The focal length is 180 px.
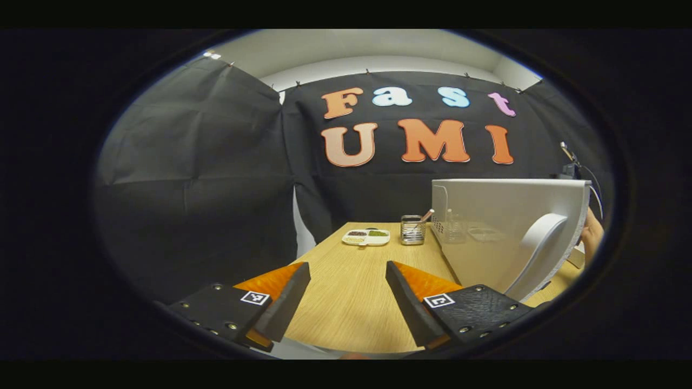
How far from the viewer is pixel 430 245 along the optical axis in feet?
1.612

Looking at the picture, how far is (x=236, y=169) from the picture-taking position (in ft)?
2.386

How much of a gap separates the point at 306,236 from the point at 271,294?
1.114 meters

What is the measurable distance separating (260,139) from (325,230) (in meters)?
0.780

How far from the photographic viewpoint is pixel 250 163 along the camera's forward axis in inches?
32.10

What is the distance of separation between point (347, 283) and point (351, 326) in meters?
0.130

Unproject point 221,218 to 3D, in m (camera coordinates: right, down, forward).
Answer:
(-0.564, 0.108, 0.626)

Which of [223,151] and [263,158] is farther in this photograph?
[263,158]

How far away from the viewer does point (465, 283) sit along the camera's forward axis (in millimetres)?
217

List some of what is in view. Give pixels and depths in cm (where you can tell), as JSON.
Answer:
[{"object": "white divided dish", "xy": [366, 236], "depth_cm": 60.3}, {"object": "clear glass holder", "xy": [412, 229]}, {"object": "curved white handle", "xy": [535, 254]}]

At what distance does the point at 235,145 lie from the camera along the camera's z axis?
72.8cm

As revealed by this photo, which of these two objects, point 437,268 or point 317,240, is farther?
point 317,240

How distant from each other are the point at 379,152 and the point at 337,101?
500mm

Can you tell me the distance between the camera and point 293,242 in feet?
3.649

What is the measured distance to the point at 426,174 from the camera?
0.839 metres

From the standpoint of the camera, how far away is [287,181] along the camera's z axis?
1.084 metres

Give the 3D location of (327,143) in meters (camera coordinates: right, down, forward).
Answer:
(-0.114, -0.362, 0.980)
